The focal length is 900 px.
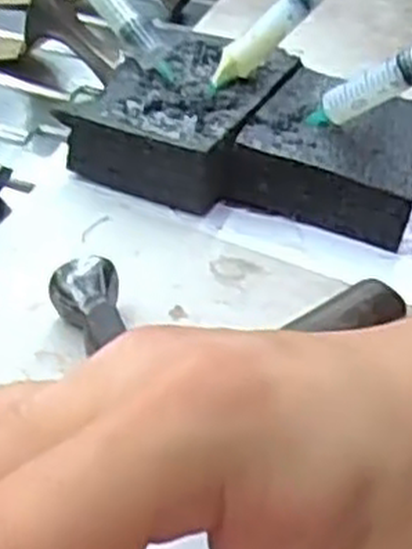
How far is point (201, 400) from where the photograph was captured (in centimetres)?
15.5

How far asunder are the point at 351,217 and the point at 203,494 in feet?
0.917

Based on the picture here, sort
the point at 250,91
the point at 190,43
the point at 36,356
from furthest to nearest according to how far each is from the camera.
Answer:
the point at 190,43, the point at 250,91, the point at 36,356

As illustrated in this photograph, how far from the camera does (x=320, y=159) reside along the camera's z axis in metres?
0.418

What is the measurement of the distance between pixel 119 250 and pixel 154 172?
0.147 feet

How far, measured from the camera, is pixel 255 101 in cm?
45.3

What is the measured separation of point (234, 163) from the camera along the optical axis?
423 mm

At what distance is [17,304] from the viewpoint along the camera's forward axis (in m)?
0.376

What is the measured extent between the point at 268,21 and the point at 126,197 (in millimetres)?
120

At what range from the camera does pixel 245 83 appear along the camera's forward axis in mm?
467

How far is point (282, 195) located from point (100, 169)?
0.088 metres

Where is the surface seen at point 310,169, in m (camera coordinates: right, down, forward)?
(0.048, -0.048, 0.415)

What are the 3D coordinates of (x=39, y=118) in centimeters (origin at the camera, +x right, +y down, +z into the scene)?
(-11.4, -10.7, 62.4)

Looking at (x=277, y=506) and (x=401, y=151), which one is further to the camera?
(x=401, y=151)

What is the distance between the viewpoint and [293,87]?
472 millimetres

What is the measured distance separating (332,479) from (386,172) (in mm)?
278

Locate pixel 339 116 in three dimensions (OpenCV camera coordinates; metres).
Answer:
(0.064, -0.076, 0.437)

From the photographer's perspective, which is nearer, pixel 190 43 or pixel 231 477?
pixel 231 477

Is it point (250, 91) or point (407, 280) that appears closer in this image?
point (407, 280)

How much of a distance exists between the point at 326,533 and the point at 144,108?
318mm

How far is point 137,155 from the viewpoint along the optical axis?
16.68 inches

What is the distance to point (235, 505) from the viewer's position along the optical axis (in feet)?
0.509

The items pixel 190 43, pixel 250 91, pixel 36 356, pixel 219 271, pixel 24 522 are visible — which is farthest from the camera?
pixel 190 43
